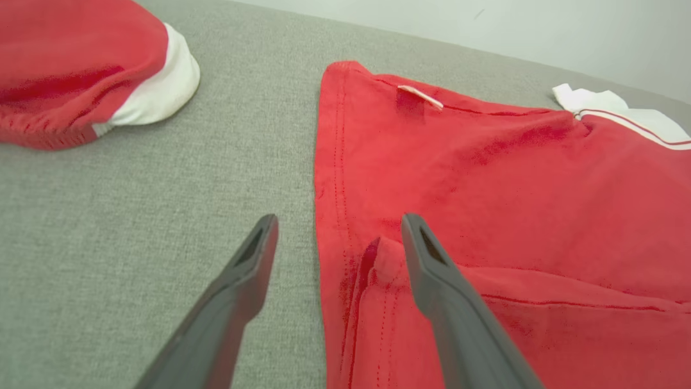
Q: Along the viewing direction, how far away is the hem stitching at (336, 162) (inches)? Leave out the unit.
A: 7.4
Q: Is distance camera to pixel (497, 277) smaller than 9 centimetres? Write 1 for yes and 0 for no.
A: 0
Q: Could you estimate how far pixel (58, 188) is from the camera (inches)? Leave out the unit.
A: 5.9
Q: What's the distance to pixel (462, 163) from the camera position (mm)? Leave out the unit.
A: 207
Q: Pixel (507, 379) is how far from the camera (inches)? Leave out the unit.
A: 2.3
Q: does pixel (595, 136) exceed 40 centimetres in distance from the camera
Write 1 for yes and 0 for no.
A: 0
